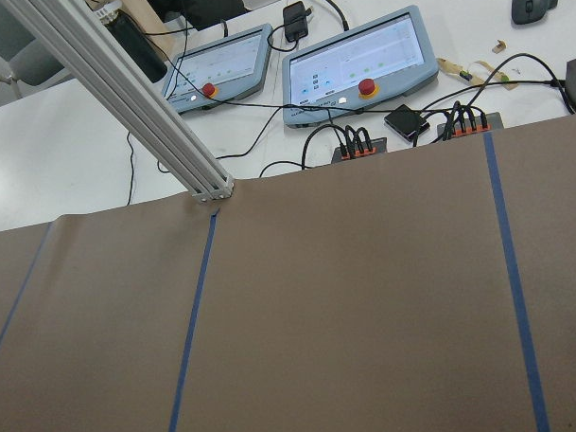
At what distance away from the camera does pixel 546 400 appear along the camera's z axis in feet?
1.278

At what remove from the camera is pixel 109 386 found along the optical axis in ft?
1.951

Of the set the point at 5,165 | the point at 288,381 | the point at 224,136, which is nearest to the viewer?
the point at 288,381

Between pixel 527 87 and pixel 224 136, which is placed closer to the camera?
pixel 527 87

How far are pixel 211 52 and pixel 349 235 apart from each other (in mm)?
749

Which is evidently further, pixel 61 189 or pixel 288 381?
pixel 61 189

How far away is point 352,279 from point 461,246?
13.0cm

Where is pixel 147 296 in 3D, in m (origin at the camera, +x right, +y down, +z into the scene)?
(-0.211, 0.119, 0.653)

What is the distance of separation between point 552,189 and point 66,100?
1380 millimetres

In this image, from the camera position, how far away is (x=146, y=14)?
1179mm

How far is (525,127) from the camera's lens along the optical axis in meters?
0.540

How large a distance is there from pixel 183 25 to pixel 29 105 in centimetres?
59.5

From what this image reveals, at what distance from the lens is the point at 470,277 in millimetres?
474

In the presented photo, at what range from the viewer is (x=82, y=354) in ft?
2.116

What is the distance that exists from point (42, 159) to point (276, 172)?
80.1cm

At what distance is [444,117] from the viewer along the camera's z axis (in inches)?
28.51

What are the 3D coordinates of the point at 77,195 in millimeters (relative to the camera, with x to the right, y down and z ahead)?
(-518, -50, 1069)

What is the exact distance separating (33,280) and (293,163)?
0.519 metres

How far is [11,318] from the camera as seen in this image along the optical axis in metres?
0.756

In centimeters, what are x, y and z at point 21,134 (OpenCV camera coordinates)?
(-85.9, -26.4, 139.5)

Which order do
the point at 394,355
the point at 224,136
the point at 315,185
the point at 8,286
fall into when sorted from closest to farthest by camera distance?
1. the point at 394,355
2. the point at 315,185
3. the point at 8,286
4. the point at 224,136

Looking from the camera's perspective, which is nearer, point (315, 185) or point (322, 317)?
point (322, 317)

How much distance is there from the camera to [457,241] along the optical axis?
0.502 meters
